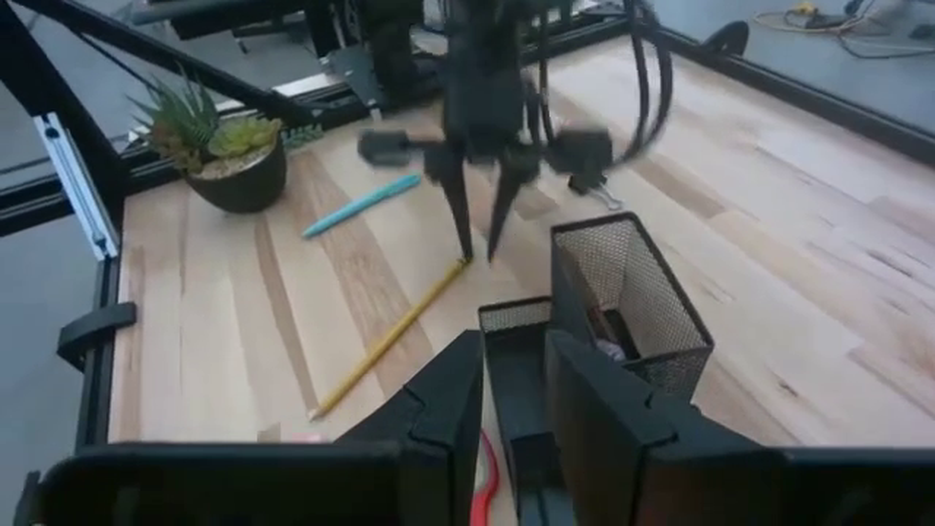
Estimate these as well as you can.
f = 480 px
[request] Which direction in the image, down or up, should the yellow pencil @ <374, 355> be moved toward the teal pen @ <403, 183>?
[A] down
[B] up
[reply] [B] up
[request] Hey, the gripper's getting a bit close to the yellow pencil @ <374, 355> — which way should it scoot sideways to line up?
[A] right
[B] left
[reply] [B] left
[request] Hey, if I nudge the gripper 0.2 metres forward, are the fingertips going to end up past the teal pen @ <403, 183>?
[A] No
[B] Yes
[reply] [A] No
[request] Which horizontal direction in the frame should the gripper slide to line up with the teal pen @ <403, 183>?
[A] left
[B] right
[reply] [A] left
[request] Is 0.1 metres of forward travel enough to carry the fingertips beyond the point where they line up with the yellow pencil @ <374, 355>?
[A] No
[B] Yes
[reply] [A] No
